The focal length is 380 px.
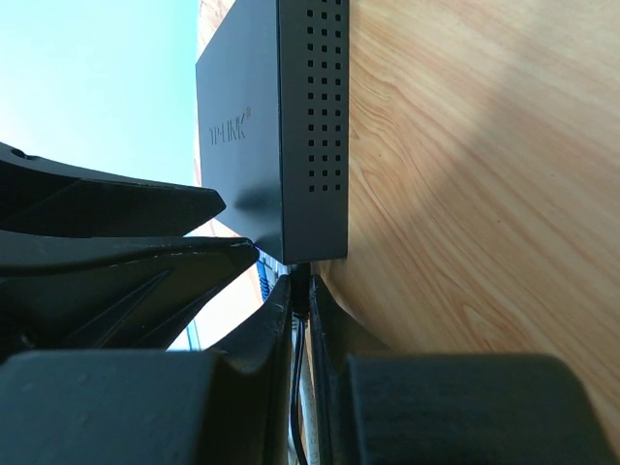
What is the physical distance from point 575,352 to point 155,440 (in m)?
0.070

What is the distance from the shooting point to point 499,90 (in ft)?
0.244

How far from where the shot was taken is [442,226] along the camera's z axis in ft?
0.301

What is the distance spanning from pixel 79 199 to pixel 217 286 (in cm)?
6.5

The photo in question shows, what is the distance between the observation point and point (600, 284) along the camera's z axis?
0.061 m

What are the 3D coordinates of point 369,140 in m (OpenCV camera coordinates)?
(0.020, -0.028, 0.117)

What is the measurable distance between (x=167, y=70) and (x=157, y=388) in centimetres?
46.8

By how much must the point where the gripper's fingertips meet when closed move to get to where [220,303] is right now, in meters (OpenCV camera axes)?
(-0.086, 0.054, 0.234)

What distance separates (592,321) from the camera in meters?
0.062

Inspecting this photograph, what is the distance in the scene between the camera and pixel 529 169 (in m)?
0.070

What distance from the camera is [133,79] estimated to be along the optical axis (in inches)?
16.74

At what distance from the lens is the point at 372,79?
4.45 inches

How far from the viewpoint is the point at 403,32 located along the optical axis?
0.099 metres

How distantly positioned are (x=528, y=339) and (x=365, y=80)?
8.5 cm

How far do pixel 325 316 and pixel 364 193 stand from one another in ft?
0.146

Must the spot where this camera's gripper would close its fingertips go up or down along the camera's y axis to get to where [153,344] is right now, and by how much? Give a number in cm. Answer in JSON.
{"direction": "down", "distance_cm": 2.3}

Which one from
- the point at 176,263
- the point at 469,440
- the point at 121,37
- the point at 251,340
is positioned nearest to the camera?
the point at 469,440

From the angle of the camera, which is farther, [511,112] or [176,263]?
[176,263]

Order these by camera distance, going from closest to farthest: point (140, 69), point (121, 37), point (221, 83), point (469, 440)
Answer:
point (469, 440) → point (221, 83) → point (121, 37) → point (140, 69)

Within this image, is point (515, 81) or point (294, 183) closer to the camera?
point (515, 81)

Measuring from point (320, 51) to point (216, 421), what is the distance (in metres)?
0.114

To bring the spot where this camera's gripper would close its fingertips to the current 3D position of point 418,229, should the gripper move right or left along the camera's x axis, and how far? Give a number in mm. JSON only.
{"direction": "right", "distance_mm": 31}

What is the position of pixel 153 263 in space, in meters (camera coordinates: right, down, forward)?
(-0.051, 0.011, 0.125)

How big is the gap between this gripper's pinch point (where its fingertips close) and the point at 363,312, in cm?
3.0

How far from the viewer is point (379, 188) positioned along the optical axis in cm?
11.5

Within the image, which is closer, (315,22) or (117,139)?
(315,22)

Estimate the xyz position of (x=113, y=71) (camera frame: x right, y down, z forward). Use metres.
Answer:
(-0.214, -0.178, 0.414)
